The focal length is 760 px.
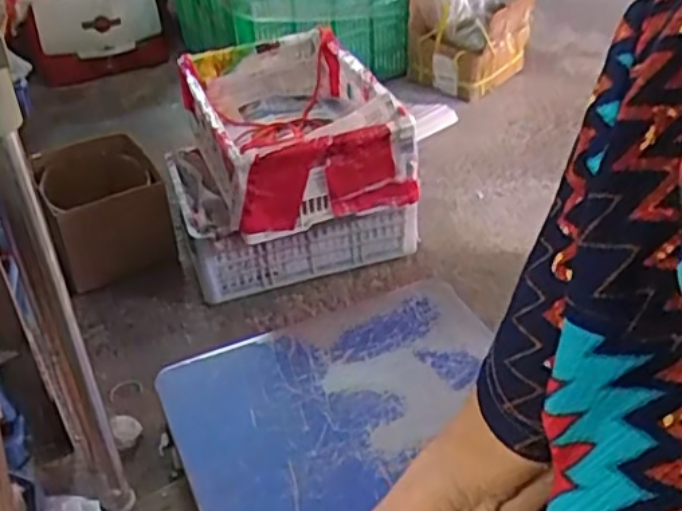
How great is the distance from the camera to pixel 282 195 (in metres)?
1.271

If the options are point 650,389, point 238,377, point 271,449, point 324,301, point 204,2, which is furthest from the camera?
point 204,2

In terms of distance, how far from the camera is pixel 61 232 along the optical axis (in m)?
1.469

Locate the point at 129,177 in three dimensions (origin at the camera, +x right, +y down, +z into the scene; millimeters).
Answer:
(-468, -172, 1661)

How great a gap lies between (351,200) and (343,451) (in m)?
0.465

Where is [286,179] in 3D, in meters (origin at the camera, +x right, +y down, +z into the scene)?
(-0.090, -0.127, 1.250)

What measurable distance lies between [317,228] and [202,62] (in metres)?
0.418

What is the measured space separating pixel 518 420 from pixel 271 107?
4.326ft

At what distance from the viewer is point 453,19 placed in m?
1.906

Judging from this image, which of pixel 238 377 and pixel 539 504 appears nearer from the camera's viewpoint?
pixel 539 504

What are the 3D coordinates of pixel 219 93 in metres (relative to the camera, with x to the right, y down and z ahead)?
(-0.254, -0.339, 1.567)

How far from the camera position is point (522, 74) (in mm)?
2105

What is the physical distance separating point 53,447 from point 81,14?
1.571 m

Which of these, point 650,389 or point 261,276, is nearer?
point 650,389

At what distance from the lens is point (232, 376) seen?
115.2 cm

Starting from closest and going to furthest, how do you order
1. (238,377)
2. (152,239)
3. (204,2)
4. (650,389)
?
(650,389) → (238,377) → (152,239) → (204,2)

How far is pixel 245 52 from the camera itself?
152.8cm

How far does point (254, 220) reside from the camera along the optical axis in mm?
1282

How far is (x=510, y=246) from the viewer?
1608 millimetres

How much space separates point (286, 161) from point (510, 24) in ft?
3.157

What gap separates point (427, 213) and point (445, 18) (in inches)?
23.21

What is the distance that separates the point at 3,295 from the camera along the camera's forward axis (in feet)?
3.268

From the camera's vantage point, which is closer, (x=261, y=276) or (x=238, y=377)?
(x=238, y=377)
